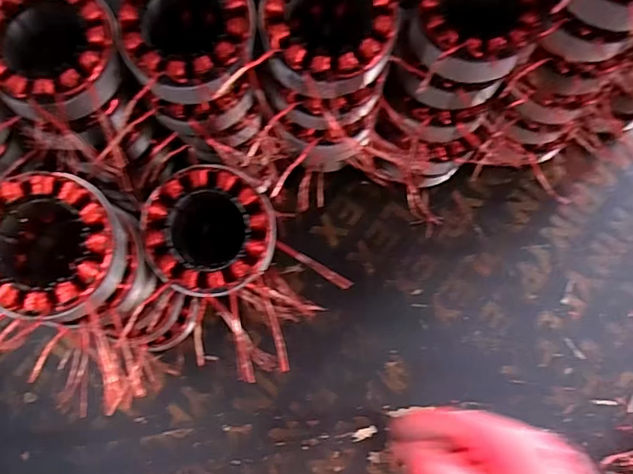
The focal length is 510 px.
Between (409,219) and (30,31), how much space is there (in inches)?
14.73

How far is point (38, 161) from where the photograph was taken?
1.252 feet

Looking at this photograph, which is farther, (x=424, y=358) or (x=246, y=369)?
(x=424, y=358)

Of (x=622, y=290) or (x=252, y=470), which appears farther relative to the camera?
(x=622, y=290)

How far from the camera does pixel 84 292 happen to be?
10.96 inches

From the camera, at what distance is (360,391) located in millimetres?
492

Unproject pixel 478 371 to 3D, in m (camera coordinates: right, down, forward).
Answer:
(0.157, 0.135, 0.506)

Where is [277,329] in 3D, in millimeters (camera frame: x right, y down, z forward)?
(-27, 62, 330)

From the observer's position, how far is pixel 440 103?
1.424 feet

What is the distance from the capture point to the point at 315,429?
0.479 meters

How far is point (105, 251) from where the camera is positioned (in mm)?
285

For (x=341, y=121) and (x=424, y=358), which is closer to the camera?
(x=341, y=121)

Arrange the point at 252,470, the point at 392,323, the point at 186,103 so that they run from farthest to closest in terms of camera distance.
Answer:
the point at 392,323, the point at 252,470, the point at 186,103

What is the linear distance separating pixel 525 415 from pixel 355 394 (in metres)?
0.164

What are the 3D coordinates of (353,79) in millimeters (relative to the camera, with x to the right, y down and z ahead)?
(22, -102, 350)

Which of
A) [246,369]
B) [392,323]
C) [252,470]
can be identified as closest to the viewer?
[246,369]

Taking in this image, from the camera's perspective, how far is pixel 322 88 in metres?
0.344

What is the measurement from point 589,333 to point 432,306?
0.504 feet

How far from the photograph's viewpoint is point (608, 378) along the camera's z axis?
509mm

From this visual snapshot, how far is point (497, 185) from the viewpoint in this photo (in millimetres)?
563

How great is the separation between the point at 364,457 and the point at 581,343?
0.241 meters

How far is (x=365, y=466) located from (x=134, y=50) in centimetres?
40.1
